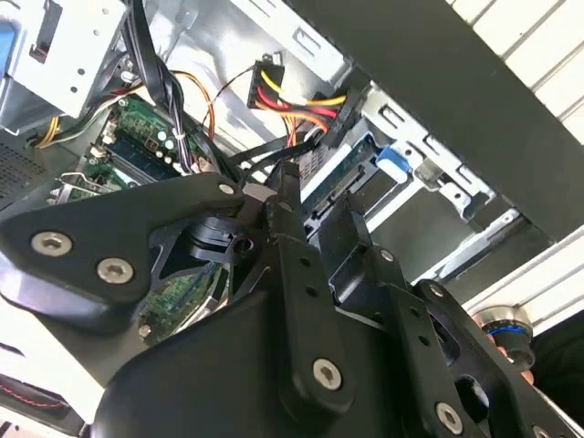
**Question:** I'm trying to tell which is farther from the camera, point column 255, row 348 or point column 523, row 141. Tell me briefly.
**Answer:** Point column 523, row 141.

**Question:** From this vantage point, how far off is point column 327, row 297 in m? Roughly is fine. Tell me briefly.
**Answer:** Roughly 0.08 m.

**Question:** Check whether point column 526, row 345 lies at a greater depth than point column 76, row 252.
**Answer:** Yes

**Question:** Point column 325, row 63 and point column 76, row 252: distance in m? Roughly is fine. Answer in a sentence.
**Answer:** My estimate is 0.12 m.

